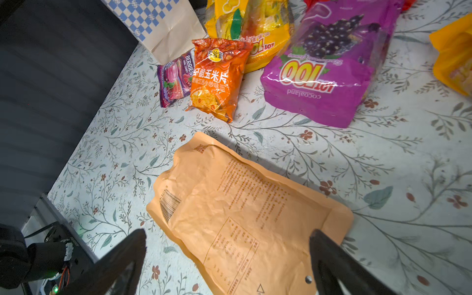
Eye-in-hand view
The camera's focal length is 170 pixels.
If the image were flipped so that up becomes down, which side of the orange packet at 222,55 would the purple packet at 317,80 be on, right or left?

right

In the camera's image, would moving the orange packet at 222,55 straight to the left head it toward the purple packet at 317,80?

no

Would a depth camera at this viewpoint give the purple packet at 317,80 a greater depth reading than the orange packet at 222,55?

no

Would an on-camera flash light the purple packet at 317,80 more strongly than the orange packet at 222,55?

yes

